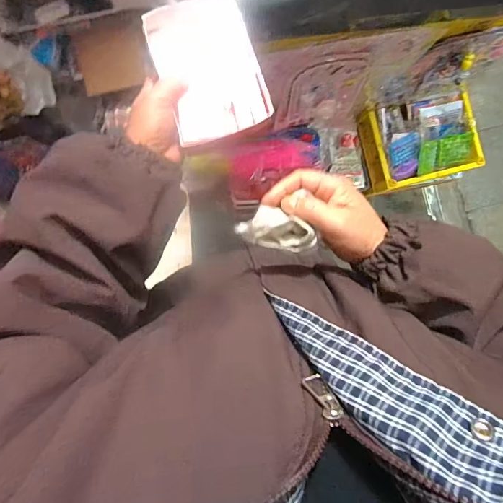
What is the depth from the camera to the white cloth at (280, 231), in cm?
35.9
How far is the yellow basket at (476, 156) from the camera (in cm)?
108.3
